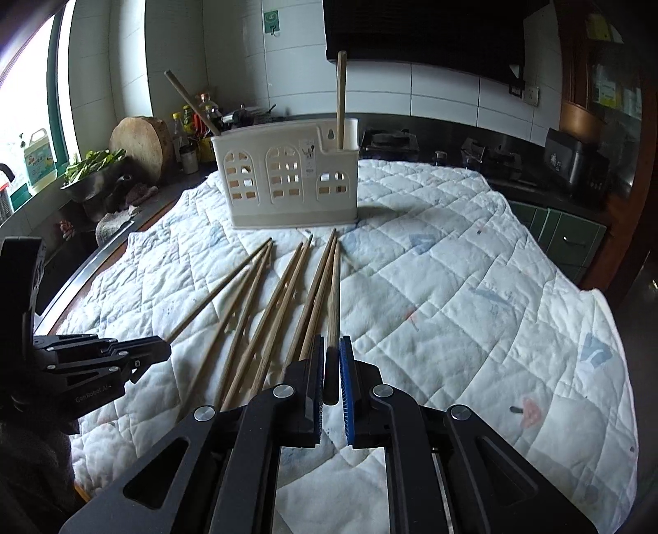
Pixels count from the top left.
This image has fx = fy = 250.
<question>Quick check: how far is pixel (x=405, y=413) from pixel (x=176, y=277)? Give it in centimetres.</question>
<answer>I'd say 31.3 cm.</answer>
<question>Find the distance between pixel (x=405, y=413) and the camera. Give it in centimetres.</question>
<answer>It's roughly 6.8 cm from the lens.</answer>
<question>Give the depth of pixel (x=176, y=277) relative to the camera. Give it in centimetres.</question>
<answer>It's roughly 28.7 cm from the lens.</answer>
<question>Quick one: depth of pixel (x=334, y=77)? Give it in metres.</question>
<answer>About 0.867 m.</answer>
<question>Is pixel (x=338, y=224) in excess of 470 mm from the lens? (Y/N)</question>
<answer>N</answer>
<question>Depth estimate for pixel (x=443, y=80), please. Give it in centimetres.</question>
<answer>Pixel (x=443, y=80) sits about 77.8 cm away.</answer>
